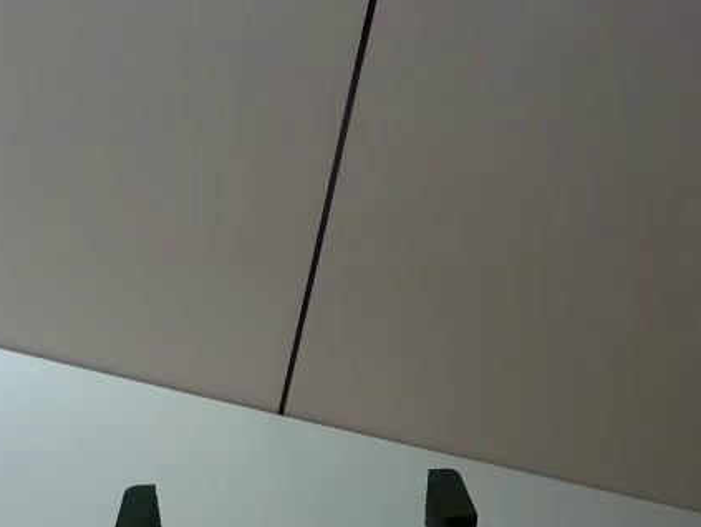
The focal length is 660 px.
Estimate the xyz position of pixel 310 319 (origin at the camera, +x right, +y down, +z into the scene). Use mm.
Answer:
(-27, 37, 436)

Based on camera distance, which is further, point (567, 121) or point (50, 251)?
point (50, 251)

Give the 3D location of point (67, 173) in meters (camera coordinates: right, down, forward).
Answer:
(-0.184, -0.059, 0.410)

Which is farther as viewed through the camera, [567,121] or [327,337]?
[327,337]

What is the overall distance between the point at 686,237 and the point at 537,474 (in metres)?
0.195

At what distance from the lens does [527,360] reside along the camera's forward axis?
0.431 m

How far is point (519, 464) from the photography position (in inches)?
18.52

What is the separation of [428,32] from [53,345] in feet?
1.104

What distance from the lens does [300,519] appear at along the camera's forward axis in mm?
398

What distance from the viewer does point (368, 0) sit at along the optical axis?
358 mm

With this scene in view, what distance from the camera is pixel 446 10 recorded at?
35.4 centimetres

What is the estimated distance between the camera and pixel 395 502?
429 millimetres

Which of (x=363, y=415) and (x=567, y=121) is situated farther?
(x=363, y=415)

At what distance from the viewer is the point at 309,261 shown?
0.420 metres

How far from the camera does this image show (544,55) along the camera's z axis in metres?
0.357

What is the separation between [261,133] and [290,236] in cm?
6.7

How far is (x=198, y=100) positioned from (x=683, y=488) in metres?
0.410

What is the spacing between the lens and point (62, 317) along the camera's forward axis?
45.5 cm

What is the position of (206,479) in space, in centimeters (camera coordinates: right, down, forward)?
(-9.3, 14.0, 40.7)

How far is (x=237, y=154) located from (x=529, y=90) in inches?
6.60

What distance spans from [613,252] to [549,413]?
0.120 m
